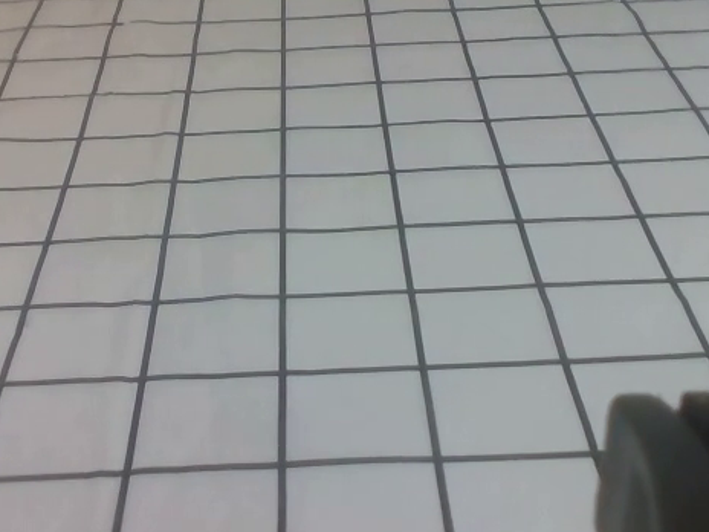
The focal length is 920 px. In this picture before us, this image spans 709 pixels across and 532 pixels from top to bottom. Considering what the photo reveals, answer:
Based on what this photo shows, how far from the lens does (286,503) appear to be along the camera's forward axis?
27.0 cm

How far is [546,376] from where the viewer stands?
308 mm

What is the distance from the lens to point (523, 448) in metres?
0.285

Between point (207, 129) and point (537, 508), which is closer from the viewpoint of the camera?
point (537, 508)

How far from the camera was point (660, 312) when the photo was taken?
0.331m

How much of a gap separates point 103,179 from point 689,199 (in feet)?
0.806

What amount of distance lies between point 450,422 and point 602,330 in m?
0.069

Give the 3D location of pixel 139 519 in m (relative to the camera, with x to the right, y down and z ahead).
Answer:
(-0.063, 0.074, 0.266)

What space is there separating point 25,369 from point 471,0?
33.8 cm

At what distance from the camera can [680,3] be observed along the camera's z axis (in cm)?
52.2

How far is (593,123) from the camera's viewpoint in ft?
1.407

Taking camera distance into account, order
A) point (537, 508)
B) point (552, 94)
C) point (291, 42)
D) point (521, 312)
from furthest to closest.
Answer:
1. point (291, 42)
2. point (552, 94)
3. point (521, 312)
4. point (537, 508)

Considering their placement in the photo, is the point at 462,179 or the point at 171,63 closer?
the point at 462,179

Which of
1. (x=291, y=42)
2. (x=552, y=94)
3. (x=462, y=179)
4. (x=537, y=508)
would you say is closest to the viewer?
(x=537, y=508)

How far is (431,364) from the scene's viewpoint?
12.31 inches

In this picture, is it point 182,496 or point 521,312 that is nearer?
point 182,496

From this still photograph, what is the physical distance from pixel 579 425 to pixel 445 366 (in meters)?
0.047

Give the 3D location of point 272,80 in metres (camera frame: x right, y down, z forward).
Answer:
(-0.041, -0.094, 0.466)

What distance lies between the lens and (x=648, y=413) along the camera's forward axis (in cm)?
10.6

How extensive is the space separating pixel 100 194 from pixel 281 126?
0.301 ft

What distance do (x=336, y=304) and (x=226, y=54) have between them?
0.207m

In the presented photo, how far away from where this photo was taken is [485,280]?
1.132 ft

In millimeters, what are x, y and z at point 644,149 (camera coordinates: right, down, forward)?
(126, -51, 411)
